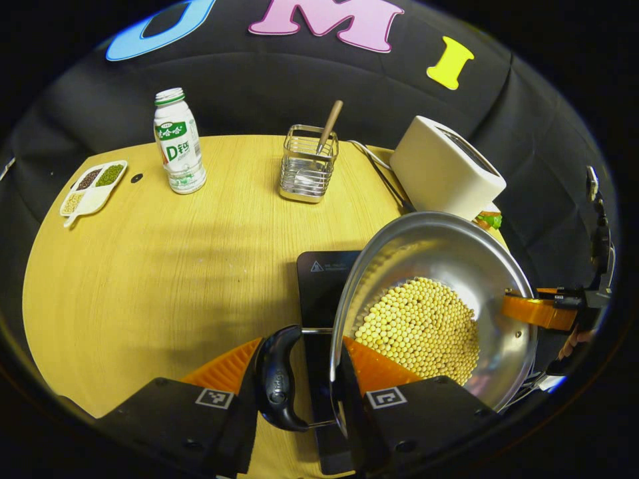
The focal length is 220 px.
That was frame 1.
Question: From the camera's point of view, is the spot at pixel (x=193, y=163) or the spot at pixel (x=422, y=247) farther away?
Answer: the spot at pixel (x=193, y=163)

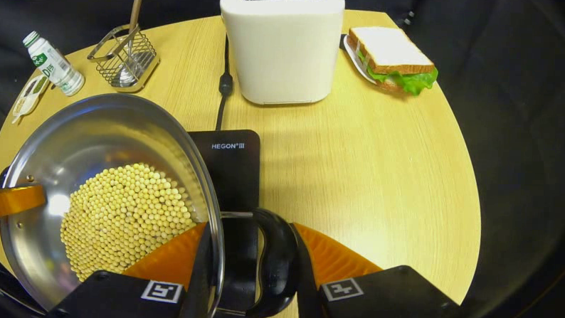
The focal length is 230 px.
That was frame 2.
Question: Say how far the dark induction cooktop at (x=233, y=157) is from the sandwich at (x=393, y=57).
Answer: 24.9 cm

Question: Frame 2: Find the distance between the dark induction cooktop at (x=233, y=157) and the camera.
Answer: 21.7 cm

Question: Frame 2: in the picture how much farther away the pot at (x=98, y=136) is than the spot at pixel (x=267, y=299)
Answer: 7.6 cm

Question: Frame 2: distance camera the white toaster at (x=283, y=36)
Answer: 17.3 cm

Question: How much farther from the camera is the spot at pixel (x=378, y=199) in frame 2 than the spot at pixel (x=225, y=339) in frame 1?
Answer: 4.8 cm

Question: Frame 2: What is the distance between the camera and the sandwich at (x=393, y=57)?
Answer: 25.1 cm

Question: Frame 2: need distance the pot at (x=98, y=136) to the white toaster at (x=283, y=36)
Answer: 21.3 cm

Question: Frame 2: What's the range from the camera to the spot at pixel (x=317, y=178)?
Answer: 25.4 cm

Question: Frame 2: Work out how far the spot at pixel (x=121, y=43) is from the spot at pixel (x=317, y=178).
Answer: 35.7 cm

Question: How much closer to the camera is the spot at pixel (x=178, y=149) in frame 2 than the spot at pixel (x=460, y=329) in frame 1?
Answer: 4.8 cm

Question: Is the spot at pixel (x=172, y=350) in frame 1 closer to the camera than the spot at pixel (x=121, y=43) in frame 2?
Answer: yep

